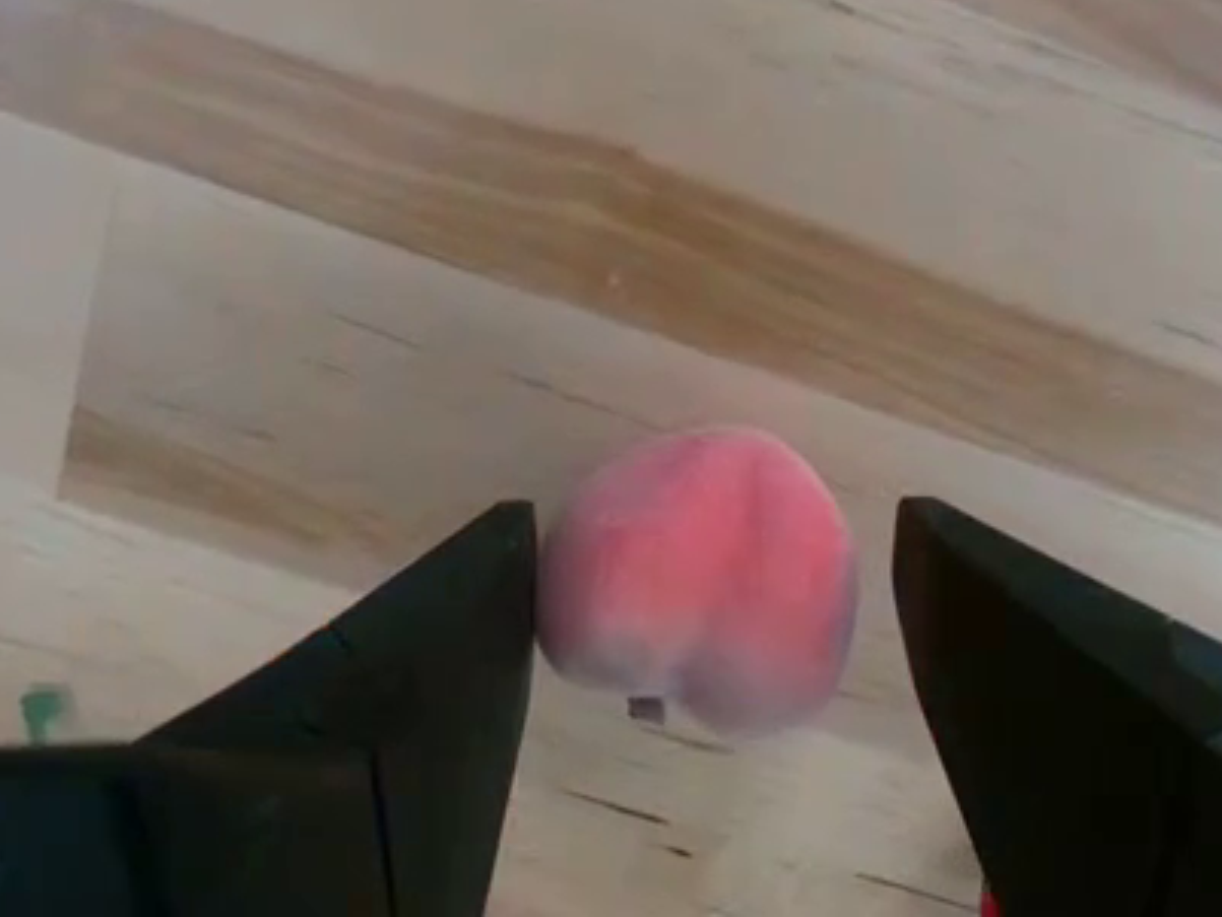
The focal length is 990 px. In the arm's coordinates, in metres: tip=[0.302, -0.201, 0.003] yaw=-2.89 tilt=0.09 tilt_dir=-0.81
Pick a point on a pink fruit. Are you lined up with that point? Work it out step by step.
Pink fruit: at (699, 586)
Going straight down, the gripper lands at: (730, 538)
Offset right in the picture ~ -0.003 m
Offset up in the picture ~ -0.001 m
Picture right, in the arm's axes = (cos(yaw), sin(yaw)) = (cos(-2.89), sin(-2.89)) = (-0.969, -0.249)
Picture up, in the arm's axes = (-sin(yaw), cos(yaw)) = (0.249, -0.969)
Move = offset right * picture right + offset up * picture up = -0.003 * (-0.969, -0.249) + (-0.001) * (0.249, -0.969) = (0.003, 0.002) m
Target = tip + move = (0.302, -0.201) + (0.003, 0.002) = (0.305, -0.199) m
Distance to move = sqrt(0.003**2 + 0.002**2) = 0.004 m
Lined up (within 0.02 m)? 0.004 < 0.02, so yes
